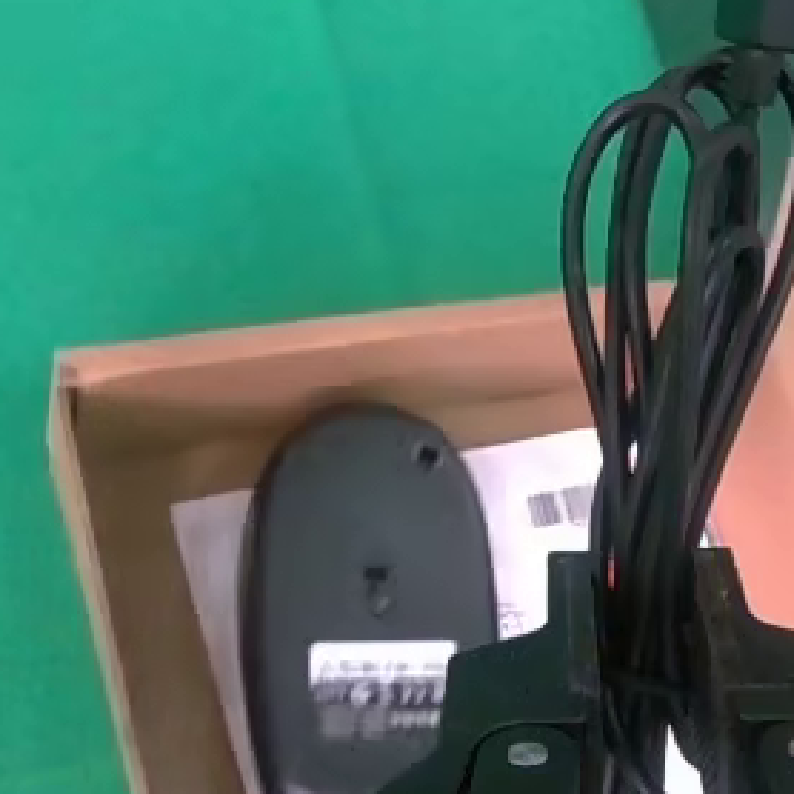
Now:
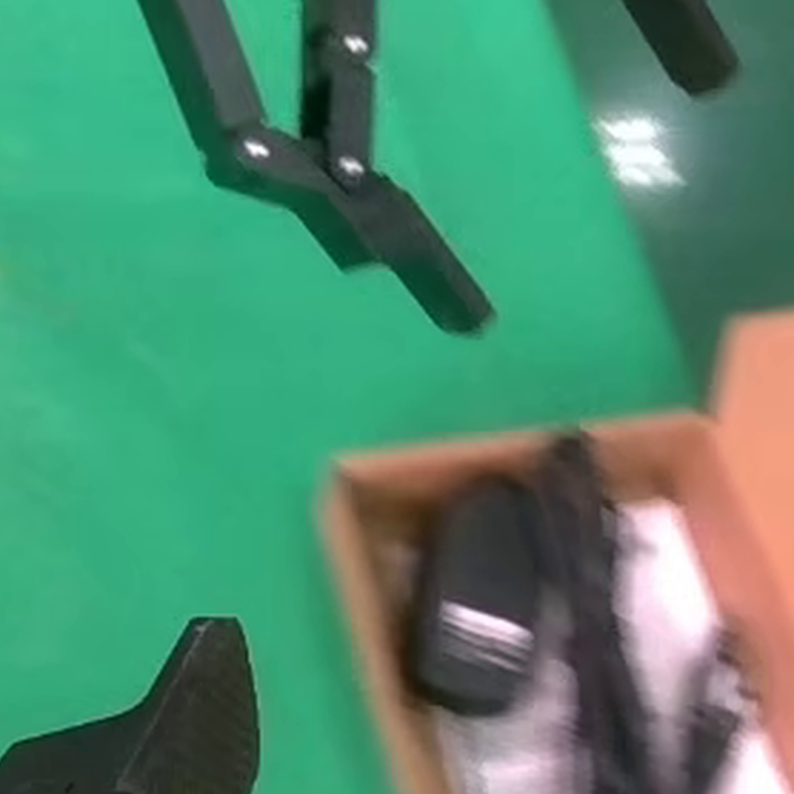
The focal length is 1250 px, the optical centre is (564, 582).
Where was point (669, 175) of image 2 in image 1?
out of view
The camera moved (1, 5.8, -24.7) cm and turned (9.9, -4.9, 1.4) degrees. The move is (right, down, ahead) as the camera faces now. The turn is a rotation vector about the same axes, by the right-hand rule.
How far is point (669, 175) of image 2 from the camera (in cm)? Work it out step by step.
In image 1: out of view, so can't triangulate
Depth ≈ 73.5 cm
